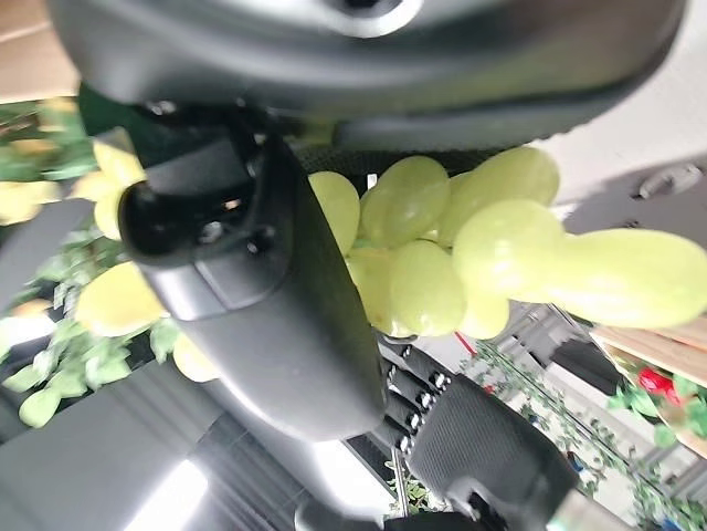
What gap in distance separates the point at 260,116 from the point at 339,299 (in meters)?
0.034

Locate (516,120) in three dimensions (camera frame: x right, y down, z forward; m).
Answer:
(0.028, -0.026, 0.055)

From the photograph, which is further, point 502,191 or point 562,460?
point 562,460

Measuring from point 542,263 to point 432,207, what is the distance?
0.113 feet

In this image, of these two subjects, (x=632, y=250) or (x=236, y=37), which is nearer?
(x=236, y=37)

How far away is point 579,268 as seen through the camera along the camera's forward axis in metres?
0.066

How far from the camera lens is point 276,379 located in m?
0.063

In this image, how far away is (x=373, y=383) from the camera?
80mm

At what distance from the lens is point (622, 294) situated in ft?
0.200

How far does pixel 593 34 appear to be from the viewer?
0.042m

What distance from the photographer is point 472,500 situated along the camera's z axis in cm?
23.1

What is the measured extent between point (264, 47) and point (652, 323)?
0.080m

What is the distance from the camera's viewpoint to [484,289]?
8.2 centimetres

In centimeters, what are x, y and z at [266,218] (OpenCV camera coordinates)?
(-1.2, -0.8, 4.9)

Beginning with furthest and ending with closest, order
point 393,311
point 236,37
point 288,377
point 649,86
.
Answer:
point 649,86
point 393,311
point 288,377
point 236,37

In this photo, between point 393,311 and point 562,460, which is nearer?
point 393,311

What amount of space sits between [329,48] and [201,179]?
0.087 ft

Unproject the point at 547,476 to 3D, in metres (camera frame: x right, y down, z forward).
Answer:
(0.126, 0.128, 0.207)

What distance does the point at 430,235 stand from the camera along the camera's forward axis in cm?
9.9

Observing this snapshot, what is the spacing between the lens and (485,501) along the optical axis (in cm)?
22.5

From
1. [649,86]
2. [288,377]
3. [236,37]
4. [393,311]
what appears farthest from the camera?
[649,86]

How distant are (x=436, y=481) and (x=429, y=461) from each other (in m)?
0.014

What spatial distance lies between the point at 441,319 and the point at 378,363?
21 millimetres
